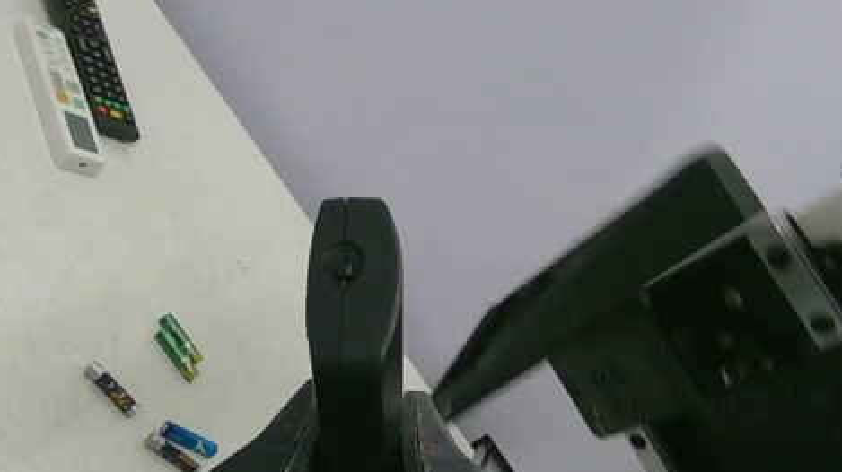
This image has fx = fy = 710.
Ignore everything else; how wide is the white remote at (61,104), in inches? Leave out the unit.
=> 1.5
Determine the distance from the black remote at (74,11) to the white remote at (61,104). Use inches. Leave out the unit.
=> 5.3
Give me the range from the camera to the white remote at (61,104). Use inches. Leave out the unit.
=> 21.8
